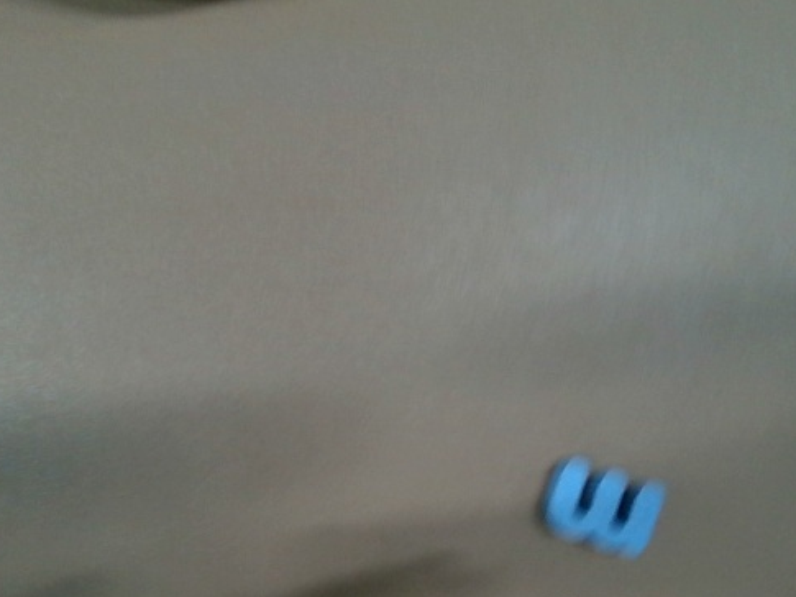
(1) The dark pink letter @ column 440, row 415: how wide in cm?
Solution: Not visible
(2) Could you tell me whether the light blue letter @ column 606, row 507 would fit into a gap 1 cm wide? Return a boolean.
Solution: False
